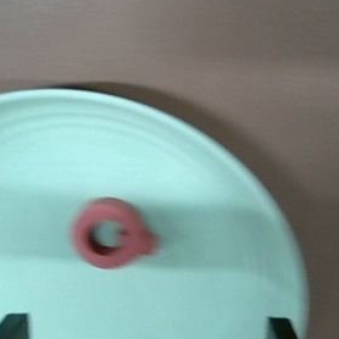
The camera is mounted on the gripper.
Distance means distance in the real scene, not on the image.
direct distance the point at (246,311)–the point at (44,216):
10.6cm
deeper of the point at (44,216) and the point at (190,6):
the point at (44,216)
the point at (321,136) distance from viewpoint:
20.1cm
the point at (69,290) distance from viewpoint:
23.6cm
